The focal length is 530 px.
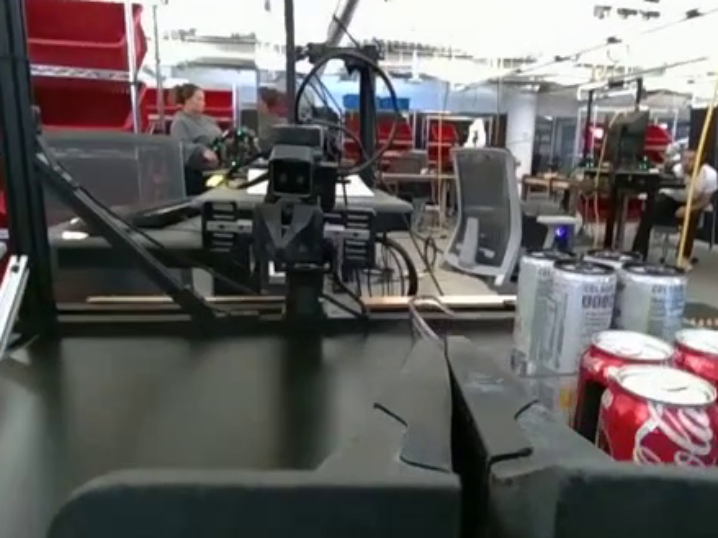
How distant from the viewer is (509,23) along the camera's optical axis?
16.852 feet

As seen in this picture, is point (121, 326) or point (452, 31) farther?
point (452, 31)

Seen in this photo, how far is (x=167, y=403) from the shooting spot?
546mm

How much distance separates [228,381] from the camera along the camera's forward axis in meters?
0.596

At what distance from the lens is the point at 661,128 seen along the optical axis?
5.203 metres

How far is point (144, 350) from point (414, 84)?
521.4 cm

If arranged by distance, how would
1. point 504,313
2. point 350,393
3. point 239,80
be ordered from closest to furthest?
1. point 350,393
2. point 504,313
3. point 239,80

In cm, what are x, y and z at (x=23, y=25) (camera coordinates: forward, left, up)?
(67.0, 41.2, 30.0)

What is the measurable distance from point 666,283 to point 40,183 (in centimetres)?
73.2

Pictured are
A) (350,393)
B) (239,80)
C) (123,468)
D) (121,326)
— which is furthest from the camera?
(239,80)

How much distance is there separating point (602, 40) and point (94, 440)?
19.300 feet

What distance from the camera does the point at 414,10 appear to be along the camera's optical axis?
5.146 metres

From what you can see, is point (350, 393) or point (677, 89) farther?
point (677, 89)

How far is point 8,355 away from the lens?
2.173 feet

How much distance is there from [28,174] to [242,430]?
455 mm

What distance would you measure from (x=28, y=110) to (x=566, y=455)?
78.6 centimetres

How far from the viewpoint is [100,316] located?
76.5 centimetres

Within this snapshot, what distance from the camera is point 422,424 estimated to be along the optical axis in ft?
0.230

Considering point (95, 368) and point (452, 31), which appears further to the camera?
point (452, 31)

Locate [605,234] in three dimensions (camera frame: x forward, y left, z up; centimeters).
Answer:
(507.0, -241.6, 33.4)

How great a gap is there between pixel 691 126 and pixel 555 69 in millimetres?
1480

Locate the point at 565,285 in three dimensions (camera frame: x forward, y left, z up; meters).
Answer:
(0.457, -0.181, -0.014)

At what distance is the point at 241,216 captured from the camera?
23.03 inches
